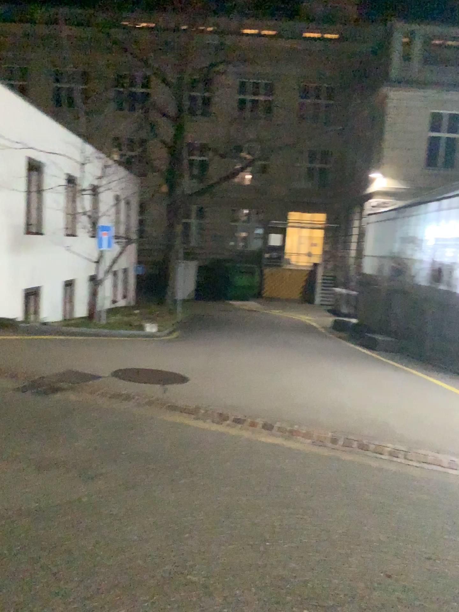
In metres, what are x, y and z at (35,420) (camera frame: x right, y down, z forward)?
(-1.67, 1.06, 4.42)

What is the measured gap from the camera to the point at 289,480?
3811mm

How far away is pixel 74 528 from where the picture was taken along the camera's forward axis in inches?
114

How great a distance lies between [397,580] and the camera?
2.72 metres

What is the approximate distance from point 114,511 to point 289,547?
1.07m

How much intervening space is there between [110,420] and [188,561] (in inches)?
85.0

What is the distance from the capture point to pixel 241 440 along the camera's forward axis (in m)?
4.56

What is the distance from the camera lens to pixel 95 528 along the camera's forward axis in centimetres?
291

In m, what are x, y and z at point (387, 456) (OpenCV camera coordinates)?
(1.39, 1.38, 4.47)

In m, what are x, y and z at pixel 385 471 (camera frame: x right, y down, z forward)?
(1.28, 1.40, 4.16)

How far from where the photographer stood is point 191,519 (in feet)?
10.2

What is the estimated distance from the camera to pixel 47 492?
324 cm

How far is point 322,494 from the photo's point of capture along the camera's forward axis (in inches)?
143

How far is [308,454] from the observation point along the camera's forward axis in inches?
172
